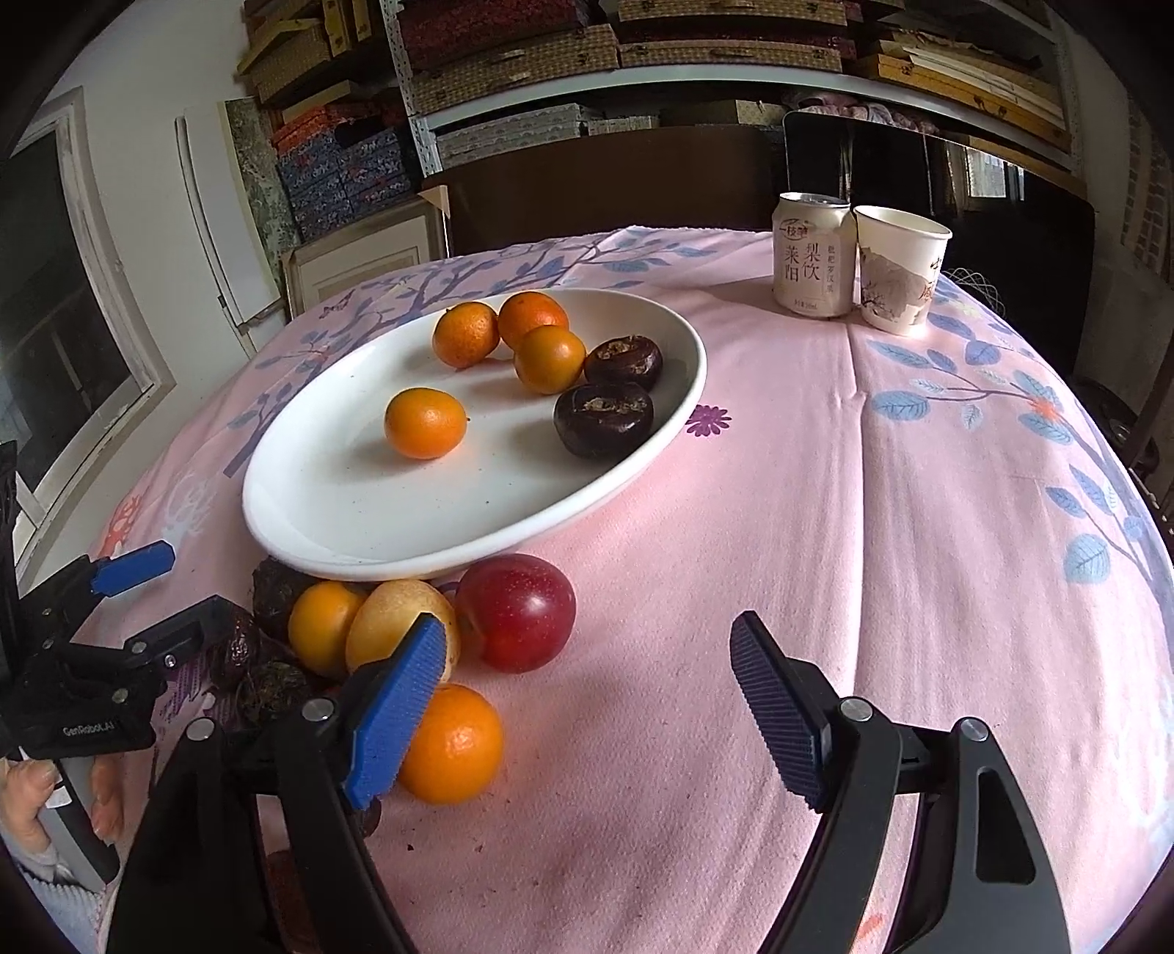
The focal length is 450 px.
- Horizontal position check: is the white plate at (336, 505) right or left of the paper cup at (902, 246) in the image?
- Left
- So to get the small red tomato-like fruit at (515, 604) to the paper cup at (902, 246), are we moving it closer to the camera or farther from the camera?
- Farther
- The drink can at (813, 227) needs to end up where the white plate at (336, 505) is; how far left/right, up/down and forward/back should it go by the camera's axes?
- Left by 281 mm, down by 187 mm and back by 31 mm
